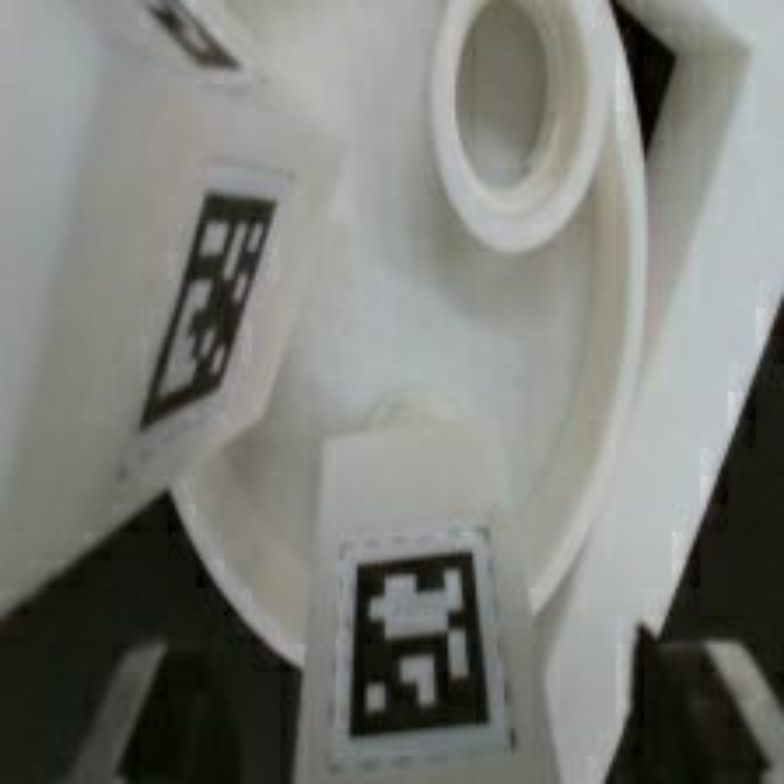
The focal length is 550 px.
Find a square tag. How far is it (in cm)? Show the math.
Position in the image: (421, 666)
Opposite edges: (338, 654), (494, 639)
Size in pixels = sqrt((494 - 338)^2 + (654 - 639)^2) = 157 px
Actual size ≈ 2.4 cm
Distance = focal length * actual size / size in pixels = 550 * 2.4 / 157 = 8.4 cm
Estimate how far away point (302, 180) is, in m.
0.095
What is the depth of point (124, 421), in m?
0.068
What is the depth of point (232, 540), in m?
0.123
